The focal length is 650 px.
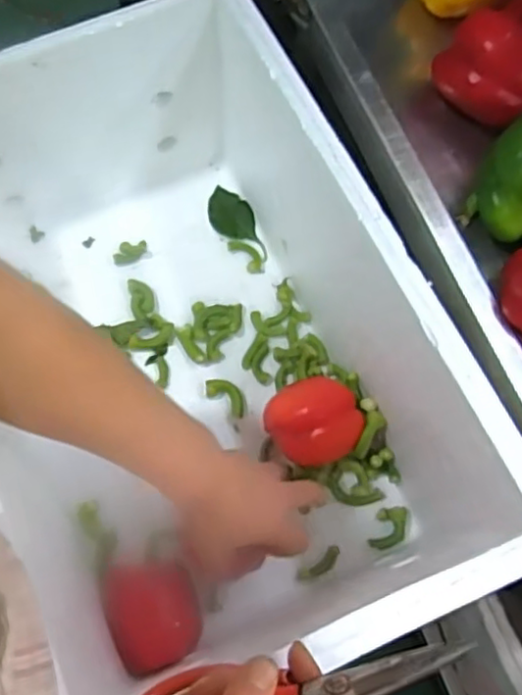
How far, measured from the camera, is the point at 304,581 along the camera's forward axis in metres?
0.614

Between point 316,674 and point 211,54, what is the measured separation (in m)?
0.528

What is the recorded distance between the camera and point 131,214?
2.364ft

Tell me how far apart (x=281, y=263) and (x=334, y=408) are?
0.201m

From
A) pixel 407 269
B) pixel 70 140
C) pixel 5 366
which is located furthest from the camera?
pixel 70 140

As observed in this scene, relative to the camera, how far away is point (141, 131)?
0.673 meters

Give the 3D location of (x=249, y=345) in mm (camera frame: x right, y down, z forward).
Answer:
(-13, -3, 681)

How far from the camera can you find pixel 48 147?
63.5 centimetres

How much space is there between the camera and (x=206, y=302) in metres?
0.691

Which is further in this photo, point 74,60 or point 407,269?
point 74,60

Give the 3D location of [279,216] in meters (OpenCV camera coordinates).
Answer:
(0.019, -0.146, 0.715)

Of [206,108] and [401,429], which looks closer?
[401,429]

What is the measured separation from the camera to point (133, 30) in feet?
1.787

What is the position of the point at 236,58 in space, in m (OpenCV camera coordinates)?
(-0.024, -0.280, 0.620)

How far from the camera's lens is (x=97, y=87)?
0.593m

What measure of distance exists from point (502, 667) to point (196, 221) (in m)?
0.596

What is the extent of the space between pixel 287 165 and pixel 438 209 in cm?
26.4

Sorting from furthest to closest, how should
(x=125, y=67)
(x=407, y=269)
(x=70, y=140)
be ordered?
(x=70, y=140), (x=125, y=67), (x=407, y=269)

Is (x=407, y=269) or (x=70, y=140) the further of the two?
(x=70, y=140)

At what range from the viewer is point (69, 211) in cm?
72.6

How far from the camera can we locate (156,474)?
0.423 metres

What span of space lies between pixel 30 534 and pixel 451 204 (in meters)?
0.405

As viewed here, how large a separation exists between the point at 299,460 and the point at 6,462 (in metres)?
0.271
